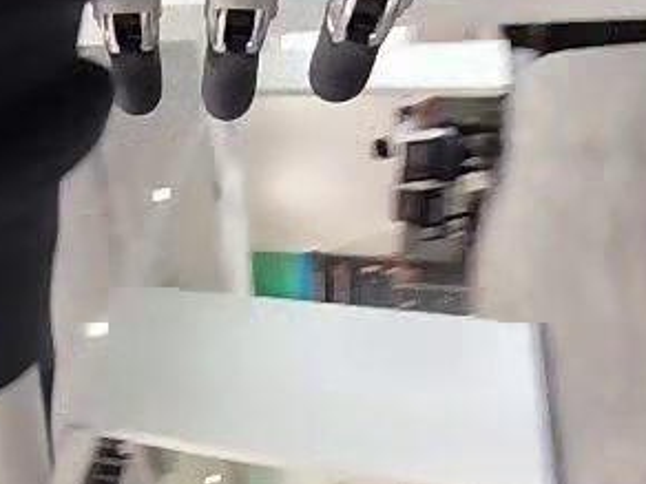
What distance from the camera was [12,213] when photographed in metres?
0.058

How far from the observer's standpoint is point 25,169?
0.181ft

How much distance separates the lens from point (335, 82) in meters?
0.177

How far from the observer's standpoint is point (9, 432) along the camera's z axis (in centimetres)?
7.3

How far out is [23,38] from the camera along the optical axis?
5.0cm
